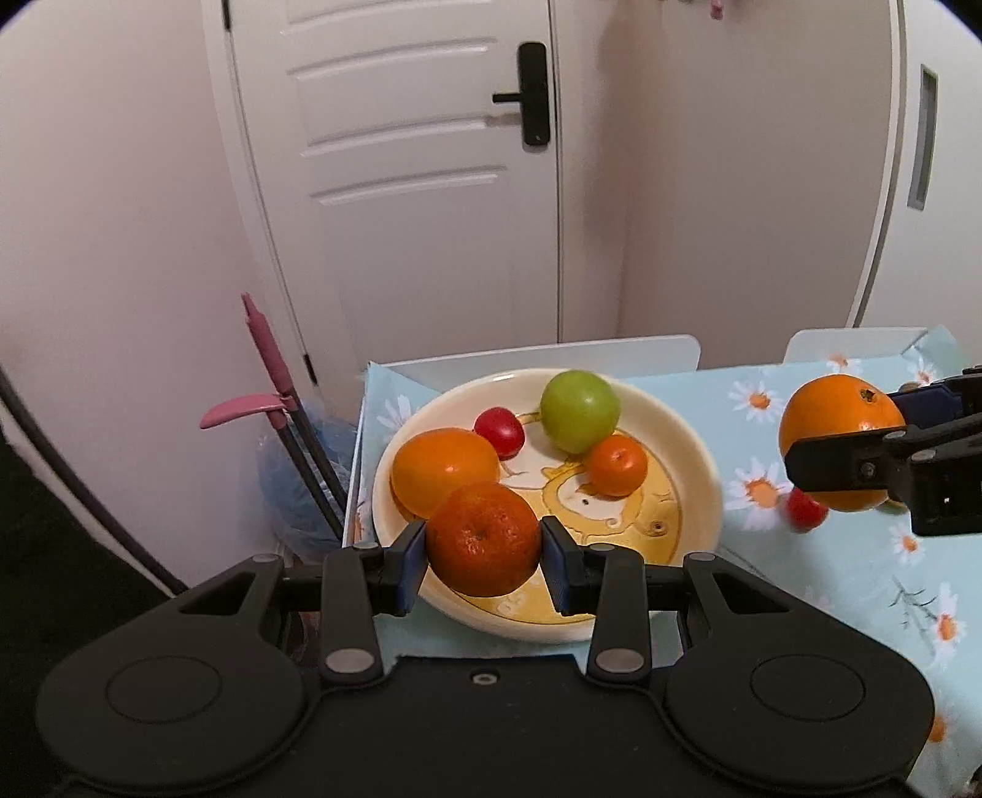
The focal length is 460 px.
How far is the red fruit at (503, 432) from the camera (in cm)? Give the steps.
Physical size ≈ 3.4 cm
Endpoints: (483, 412), (520, 450)
Size in pixels = √((520 - 483)² + (450 - 412)²) = 53 px
Depth = focal length · physical size / size in pixels = 460 · 3.4 / 53 = 29.5 cm
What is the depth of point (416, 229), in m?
1.086
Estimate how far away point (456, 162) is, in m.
0.980
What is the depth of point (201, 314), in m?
0.809
